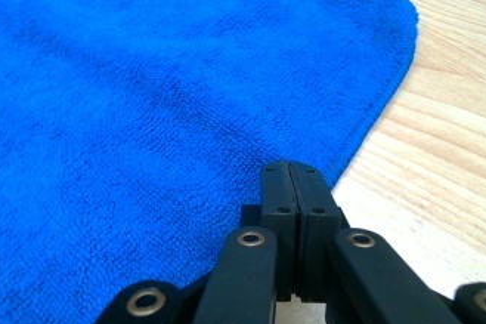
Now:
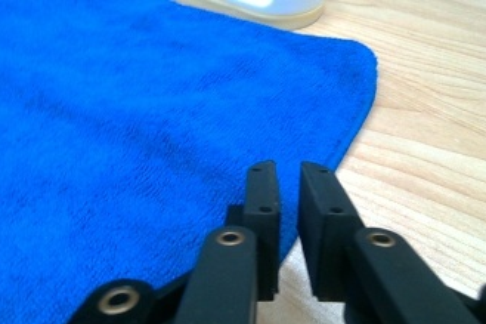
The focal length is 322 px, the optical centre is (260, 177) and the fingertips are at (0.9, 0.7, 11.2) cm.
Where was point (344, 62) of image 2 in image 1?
[381, 16]
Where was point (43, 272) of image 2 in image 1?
[33, 227]
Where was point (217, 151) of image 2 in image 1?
[234, 105]
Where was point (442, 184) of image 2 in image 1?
[485, 155]
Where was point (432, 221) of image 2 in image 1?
[473, 195]
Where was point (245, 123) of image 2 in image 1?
[266, 77]
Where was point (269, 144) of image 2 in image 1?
[291, 102]
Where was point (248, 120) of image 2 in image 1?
[269, 74]
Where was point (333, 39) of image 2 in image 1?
out of view
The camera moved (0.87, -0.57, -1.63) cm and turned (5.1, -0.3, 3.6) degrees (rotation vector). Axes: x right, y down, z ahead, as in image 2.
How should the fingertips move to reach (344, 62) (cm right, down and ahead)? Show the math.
In image 1: (381, 16)
Lens distortion: small
Corrected for the turn = (381, 16) rotated by (-5.1, 0.3, -3.6) degrees = (369, 43)
Shift in x = 369 − 344 = 25 px
Pixels from centre = 369 − 260 = 109 px
Depth = (focal length × move right − pixels from centre × move ahead) / shift = (322 × 0.87 − 109 × (-1.63)) / 25 = (280.14 − (-177.67)) / 25 = 457.81 / 25 = 18.3 cm
Right of the camera = (x − centre x) × depth / focal length = (344 − 260) × 18.3 / 322 = 4.8 cm
Down from the camera = (y − centre y) × depth / focal length = (62 − 177) × 18.3 / 322 = -6.5 cm
Offset = (right, down, depth) − fingertips = (4.8, -6.5, 18.3) − (0.9, 0.7, 11.2) = (3.9, -7.2, 7.1) cm
Is that point where the fingertips would close? no
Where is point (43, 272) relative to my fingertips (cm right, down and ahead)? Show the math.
In image 1: (33, 227)
Lens distortion: small
Corrected for the turn = (33, 227) rotated by (-5.1, 0.3, -3.6) degrees = (36, 271)
Shift in x = 36 − 43 = -7 px, too small to triangulate
Estimated depth ≈ 12.3 cm
Right of the camera = (x − centre x) × depth / focal length = (43 − 260) × 12.3 / 322 = -8.3 cm
Down from the camera = (y − centre y) × depth / focal length = (272 − 177) × 12.3 / 322 = 3.6 cm
Offset = (right, down, depth) − fingertips = (-8.3, 3.6, 12.3) − (0.9, 0.7, 11.2) = (-9.2, 2.9, 1.1) cm
Is that point where the fingertips would close? no
